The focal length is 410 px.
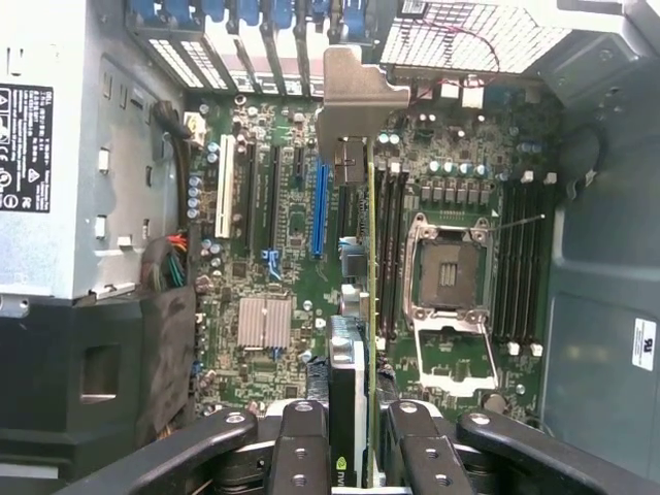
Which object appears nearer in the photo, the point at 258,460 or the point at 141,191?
the point at 258,460

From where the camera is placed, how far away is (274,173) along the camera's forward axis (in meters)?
0.348

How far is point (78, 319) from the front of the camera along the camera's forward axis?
0.210 m

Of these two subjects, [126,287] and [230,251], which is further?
[230,251]

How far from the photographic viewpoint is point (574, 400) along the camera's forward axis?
31.3cm

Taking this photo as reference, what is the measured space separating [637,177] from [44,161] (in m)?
0.356

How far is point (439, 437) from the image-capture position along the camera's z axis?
0.090 m

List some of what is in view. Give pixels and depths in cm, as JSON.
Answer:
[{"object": "gpu", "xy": [348, 361], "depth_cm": 12.4}, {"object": "green motherboard", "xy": [268, 237], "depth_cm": 35.1}]

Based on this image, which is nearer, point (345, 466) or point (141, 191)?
point (345, 466)

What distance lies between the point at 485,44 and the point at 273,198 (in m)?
0.197

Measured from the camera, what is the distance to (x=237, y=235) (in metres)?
0.353

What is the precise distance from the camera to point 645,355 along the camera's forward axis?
25.0 centimetres

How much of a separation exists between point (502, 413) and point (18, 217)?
387 millimetres

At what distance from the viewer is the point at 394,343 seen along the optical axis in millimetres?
341

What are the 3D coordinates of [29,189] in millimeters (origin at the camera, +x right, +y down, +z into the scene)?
(-155, -32, 207)

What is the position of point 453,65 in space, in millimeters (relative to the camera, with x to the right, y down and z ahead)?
(96, -144, 311)

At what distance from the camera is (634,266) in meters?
0.264

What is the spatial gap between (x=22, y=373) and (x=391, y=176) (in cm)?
28.4
